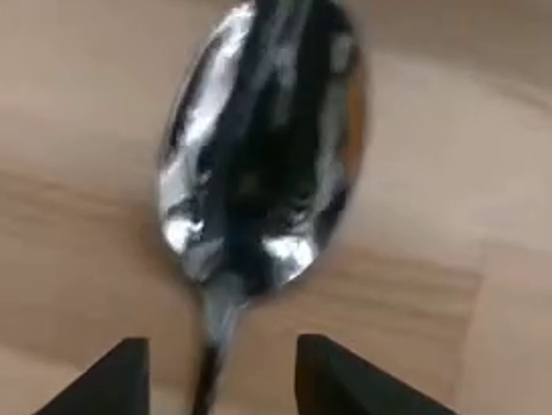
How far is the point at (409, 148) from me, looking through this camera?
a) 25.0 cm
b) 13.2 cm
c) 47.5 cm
b
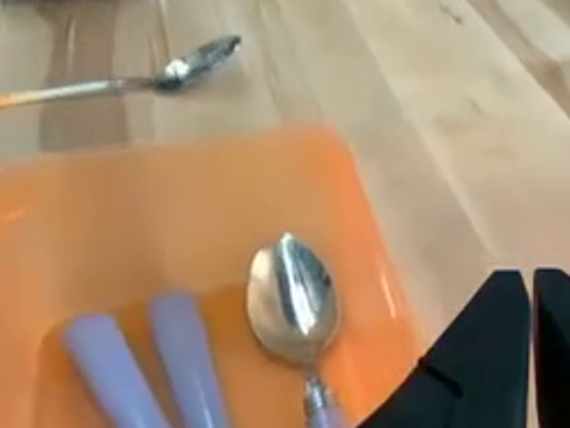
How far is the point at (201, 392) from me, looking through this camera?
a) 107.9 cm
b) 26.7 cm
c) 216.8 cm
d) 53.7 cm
b
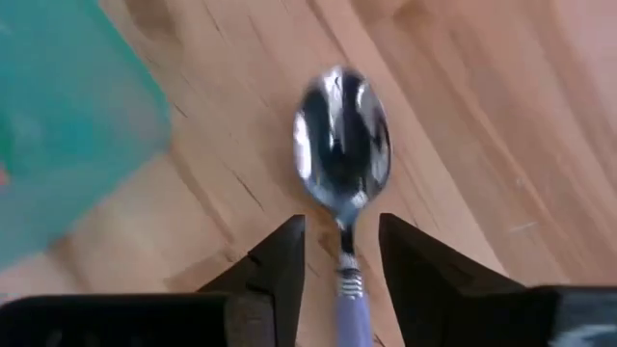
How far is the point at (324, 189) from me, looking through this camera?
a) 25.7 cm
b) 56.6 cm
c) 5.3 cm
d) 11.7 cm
d
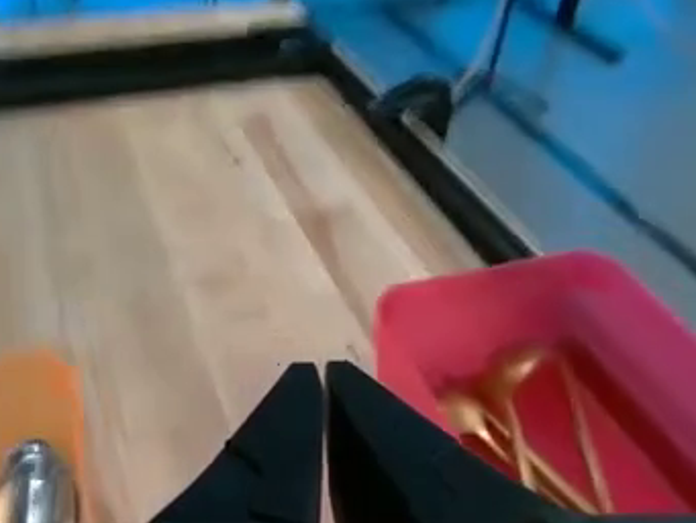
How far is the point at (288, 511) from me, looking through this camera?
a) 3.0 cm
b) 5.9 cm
b
